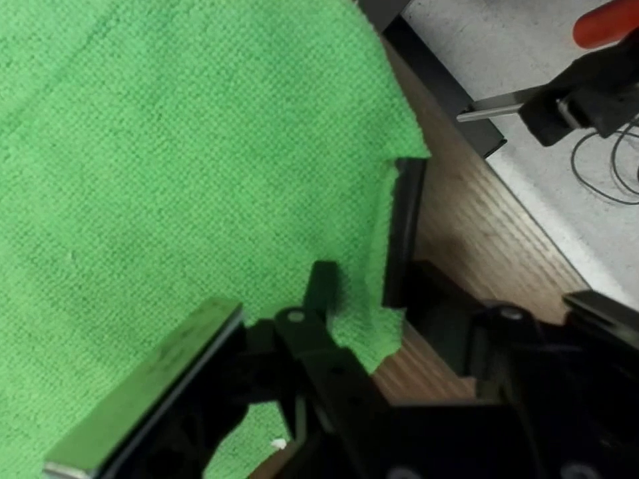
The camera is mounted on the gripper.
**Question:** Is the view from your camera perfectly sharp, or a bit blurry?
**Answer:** a bit blurry

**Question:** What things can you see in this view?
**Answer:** A green cloth, black gripper fingers, a brown wood-look surface, a pale grey surface, a thin dark cable, and a black and orange-red object with a metal part.

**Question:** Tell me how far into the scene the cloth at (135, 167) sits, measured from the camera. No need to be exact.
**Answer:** ~15 centimeters

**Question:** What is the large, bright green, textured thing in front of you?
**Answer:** a cloth

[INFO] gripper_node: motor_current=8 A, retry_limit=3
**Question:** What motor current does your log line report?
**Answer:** 8 A

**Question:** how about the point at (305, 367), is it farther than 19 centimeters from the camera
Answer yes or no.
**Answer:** No

